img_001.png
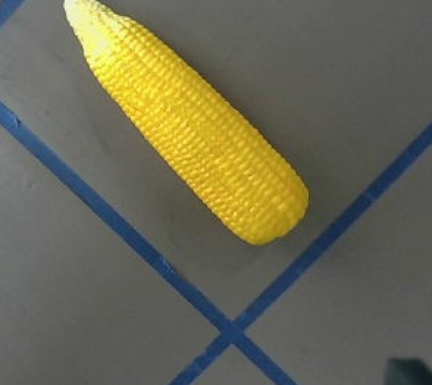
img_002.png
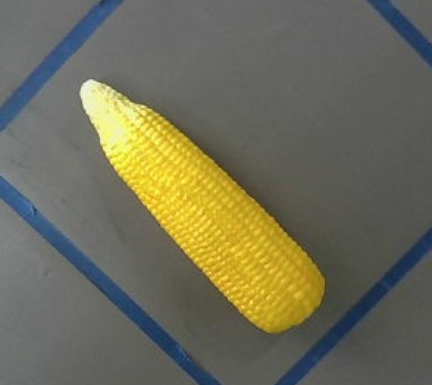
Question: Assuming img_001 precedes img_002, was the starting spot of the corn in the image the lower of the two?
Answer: no

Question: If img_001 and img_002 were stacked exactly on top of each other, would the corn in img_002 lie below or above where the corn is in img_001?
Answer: below

